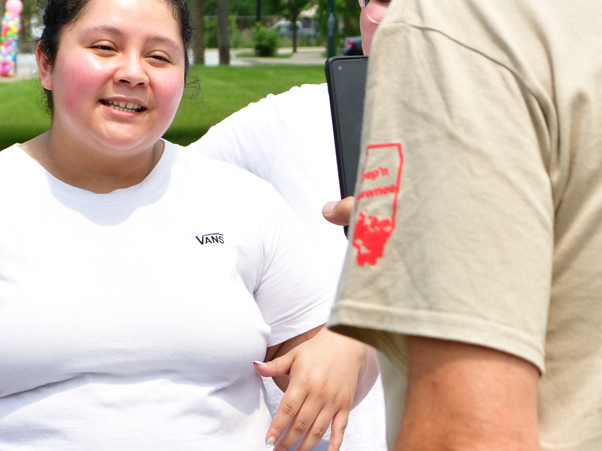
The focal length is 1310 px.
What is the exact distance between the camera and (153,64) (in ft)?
8.39

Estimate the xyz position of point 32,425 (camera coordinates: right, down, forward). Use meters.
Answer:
(-0.47, 0.35, 2.34)

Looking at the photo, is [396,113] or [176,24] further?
[176,24]

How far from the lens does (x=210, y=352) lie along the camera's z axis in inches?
93.6

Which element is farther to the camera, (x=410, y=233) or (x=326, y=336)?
(x=326, y=336)

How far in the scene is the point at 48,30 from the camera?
267cm

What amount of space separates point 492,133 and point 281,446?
139 centimetres

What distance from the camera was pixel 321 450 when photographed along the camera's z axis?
270 cm

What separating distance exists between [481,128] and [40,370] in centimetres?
137

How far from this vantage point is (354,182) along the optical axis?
96.0 inches

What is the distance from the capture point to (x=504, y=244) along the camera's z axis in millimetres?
1147

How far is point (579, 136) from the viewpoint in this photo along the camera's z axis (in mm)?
1171

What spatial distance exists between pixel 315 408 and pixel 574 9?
1.35 m

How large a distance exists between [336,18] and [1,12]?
4906cm

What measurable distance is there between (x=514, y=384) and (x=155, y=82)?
4.97 ft

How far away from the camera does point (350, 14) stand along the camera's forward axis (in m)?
4.51

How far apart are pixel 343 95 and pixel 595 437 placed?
134 cm

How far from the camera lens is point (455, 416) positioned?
45.6 inches

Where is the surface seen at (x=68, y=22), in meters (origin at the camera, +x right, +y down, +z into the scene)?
(-0.46, -0.40, 2.60)

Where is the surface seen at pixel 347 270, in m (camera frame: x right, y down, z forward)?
(0.04, 0.04, 1.23)
